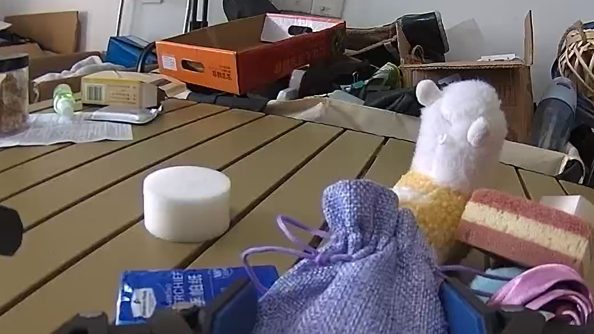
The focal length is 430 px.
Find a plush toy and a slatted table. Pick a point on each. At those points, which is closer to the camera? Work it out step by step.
Plush toy: pixel (452, 142), depth ≈ 23.4 cm
Slatted table: pixel (290, 153), depth ≈ 45.4 cm
Depths: 23.4 < 45.4
Answer: plush toy
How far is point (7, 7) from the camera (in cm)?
129.2
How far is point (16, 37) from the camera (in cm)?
118.0
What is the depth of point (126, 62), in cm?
107.0
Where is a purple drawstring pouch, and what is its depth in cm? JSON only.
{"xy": [356, 301], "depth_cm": 12.0}
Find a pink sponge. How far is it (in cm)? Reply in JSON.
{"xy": [524, 227], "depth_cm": 20.7}
